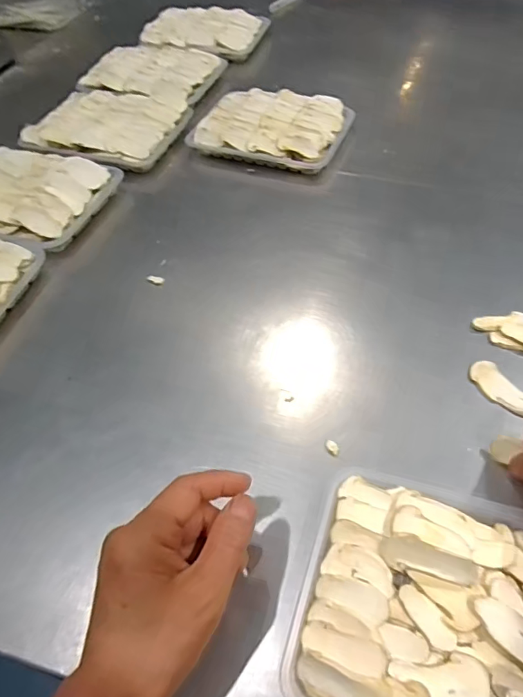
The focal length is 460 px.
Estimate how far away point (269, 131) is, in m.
0.559
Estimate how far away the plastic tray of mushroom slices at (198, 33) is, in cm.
74.0
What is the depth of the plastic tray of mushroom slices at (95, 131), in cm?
58.6
